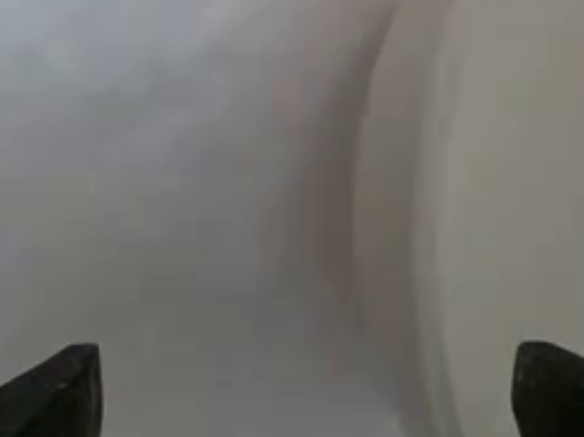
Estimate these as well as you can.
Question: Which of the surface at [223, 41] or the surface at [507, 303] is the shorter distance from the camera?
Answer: The surface at [223, 41], by the look of it.

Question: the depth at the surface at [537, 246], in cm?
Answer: It's 17.2 centimeters away.

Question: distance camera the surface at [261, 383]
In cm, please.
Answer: That's 16.0 centimeters.

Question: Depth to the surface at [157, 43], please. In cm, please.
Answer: I'd estimate 14.2 centimeters.

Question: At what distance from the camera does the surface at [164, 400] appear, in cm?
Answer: It's 15.3 centimeters away.

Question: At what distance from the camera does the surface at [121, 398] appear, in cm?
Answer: 15.0 centimeters.

